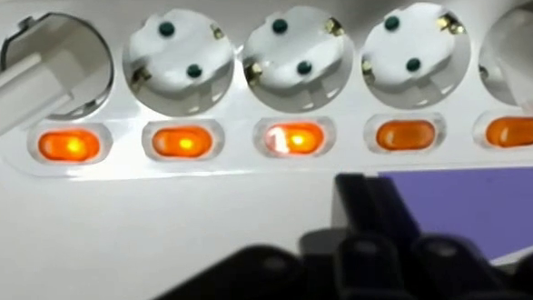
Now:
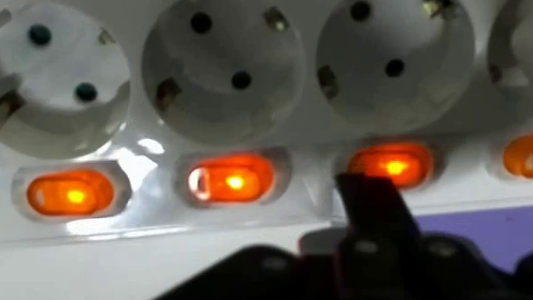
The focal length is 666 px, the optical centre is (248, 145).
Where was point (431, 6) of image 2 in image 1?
[442, 22]
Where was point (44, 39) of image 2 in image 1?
[169, 32]
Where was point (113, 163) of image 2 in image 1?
[214, 121]
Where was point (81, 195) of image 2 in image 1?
[189, 143]
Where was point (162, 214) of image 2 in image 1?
[244, 159]
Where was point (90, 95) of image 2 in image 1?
[196, 73]
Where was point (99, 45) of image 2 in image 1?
[211, 39]
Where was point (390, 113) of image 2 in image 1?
[409, 96]
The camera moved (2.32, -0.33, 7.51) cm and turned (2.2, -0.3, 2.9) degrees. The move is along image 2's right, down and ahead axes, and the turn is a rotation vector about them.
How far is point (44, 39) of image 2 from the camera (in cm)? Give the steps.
Same point in image 1: (169, 32)
Lens distortion: small
Without the rotation = (169, 32) rotated by (-2.2, 0.3, -2.9) degrees = (168, 62)
Shift in x = 168 − 44 = 124 px
Pixels from centre = 168 − 248 = -80 px
Depth = (focal length × move right − pixels from centre × move ahead) / shift = (666 × 2.32 − (-80) × 7.51) / 124 = (1545.12 − (-600.8)) / 124 = 2145.92 / 124 = 17.3 cm
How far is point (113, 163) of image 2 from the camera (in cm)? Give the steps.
Same point in image 1: (214, 121)
Lens distortion: small
Without the rotation = (214, 121) rotated by (-2.2, 0.3, -2.9) degrees = (217, 148)
Shift in x = 217 − 113 = 104 px
Pixels from centre = 217 − 248 = -31 px
Depth = (focal length × move right − pixels from centre × move ahead) / shift = (666 × 2.32 − (-31) × 7.51) / 104 = (1545.12 − (-232.81)) / 104 = 1777.93 / 104 = 17.1 cm
